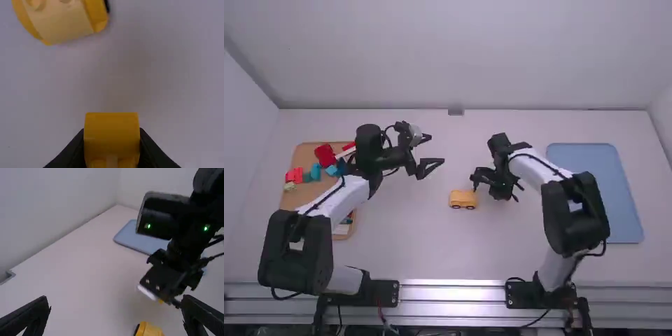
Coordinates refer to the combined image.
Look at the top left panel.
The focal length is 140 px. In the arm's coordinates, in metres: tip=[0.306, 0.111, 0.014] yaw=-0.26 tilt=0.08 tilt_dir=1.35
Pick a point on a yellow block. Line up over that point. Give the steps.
Yellow block: at (112, 134)
Where the gripper would land: (113, 136)
Offset right in the picture ≈ -0.001 m
Offset up in the picture ≈ 0.013 m
Picture right, in the arm's axes = (cos(yaw), sin(yaw)) = (cos(-0.26), sin(-0.26)) = (0.966, -0.257)
Picture up, in the arm's axes = (-sin(yaw), cos(yaw)) = (0.257, 0.966)
Move = offset right × picture right + offset up × picture up = -0.001 × (0.966, -0.257) + 0.013 × (0.257, 0.966) = (0.002, 0.013) m
Target = tip + move = (0.306, 0.111) + (0.002, 0.013) = (0.308, 0.124) m
Distance to move = √(0.002² + 0.013²) = 0.013 m
Lined up already (within 0.02 m)? 0.013 < 0.02, so yes
